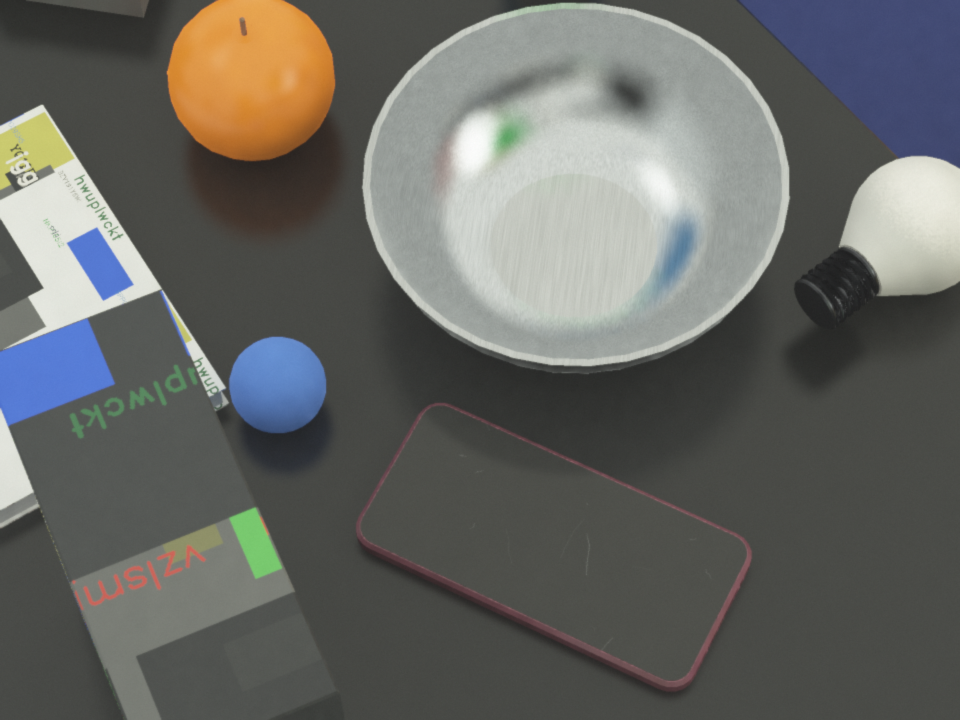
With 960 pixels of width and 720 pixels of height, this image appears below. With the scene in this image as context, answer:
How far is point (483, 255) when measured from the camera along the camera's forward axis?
1.123 meters

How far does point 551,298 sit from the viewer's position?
3.653ft

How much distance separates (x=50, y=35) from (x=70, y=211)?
105 millimetres

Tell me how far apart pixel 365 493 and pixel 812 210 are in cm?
23.4

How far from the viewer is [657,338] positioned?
1.085 meters

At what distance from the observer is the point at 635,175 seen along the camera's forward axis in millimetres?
1140

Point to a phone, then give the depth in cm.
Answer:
(555, 546), 105.5 cm

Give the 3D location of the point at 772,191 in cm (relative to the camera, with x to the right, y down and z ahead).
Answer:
(12.1, -7.0, 108.5)

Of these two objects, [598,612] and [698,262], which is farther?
[698,262]

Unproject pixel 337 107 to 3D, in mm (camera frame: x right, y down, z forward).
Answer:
(-64, -113, 1166)

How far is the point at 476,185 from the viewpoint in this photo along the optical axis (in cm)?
113.6

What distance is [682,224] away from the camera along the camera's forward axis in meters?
1.127

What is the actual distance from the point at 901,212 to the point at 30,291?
0.366 m

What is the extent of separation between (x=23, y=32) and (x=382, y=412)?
0.840 feet

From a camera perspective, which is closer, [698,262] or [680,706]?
[680,706]

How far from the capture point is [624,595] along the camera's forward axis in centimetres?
104.4

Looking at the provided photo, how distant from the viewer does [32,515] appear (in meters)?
1.074

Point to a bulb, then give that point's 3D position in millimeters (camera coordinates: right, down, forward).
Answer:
(890, 241), at (168, -49, 1073)

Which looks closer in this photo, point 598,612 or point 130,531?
point 130,531
